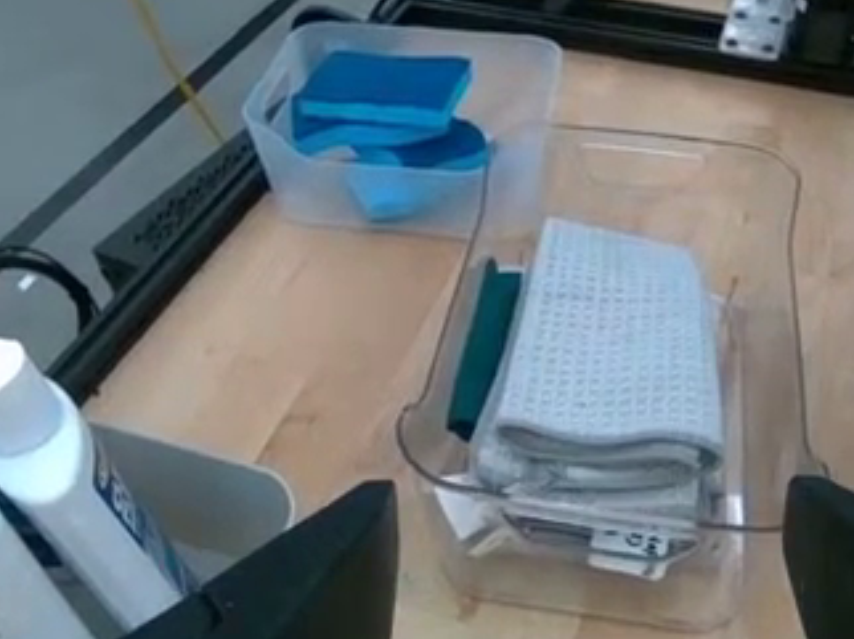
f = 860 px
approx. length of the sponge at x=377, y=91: 4.4 inches
